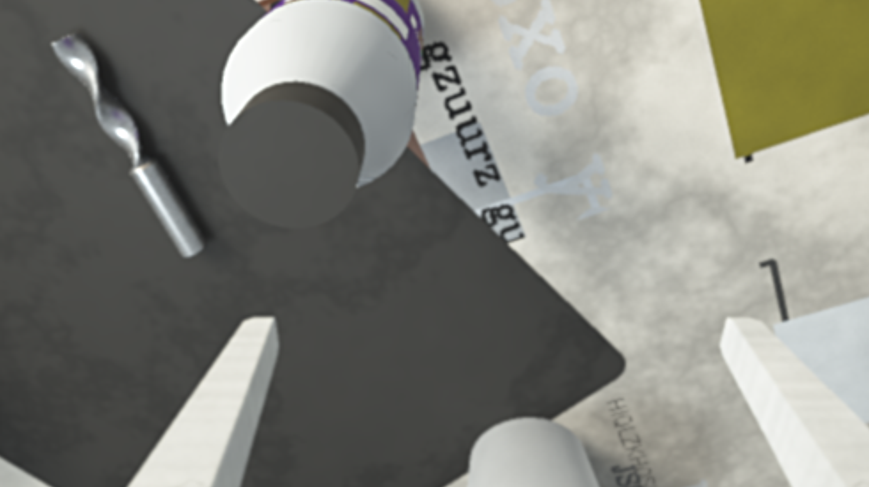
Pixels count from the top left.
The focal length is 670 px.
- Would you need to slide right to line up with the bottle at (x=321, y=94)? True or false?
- False.
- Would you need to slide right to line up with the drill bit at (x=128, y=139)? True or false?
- False.
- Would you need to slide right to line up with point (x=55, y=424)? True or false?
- False.
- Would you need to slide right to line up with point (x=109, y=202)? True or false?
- False.
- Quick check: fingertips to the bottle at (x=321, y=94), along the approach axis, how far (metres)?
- 0.055 m forward.
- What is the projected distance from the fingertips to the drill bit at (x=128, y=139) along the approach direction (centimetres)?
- Approx. 16.6 cm.
